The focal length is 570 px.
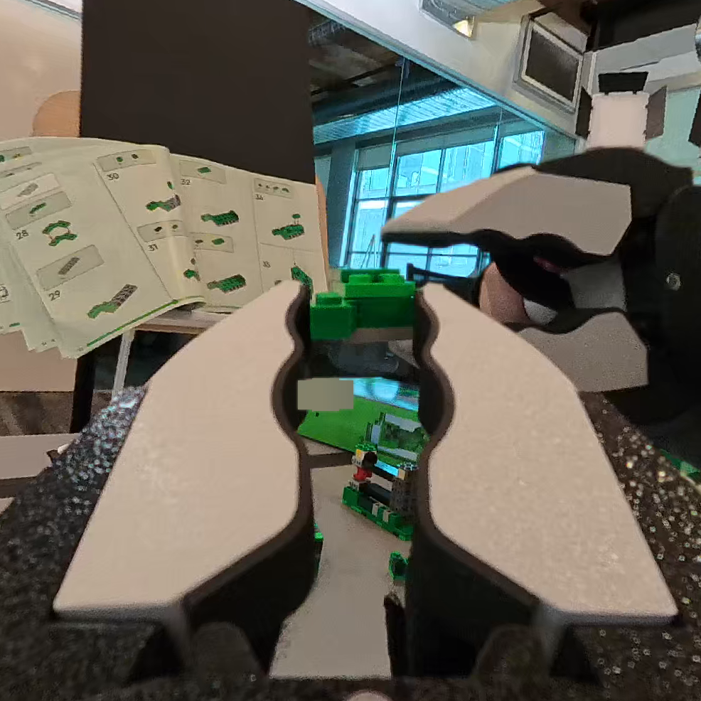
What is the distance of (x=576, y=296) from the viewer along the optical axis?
22.5cm

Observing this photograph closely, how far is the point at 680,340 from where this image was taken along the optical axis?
7.85 inches

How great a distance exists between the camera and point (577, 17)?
431.4 cm

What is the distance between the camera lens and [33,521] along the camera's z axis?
0.07m

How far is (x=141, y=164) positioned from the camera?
1.840ft

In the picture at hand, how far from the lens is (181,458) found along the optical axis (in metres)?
0.08
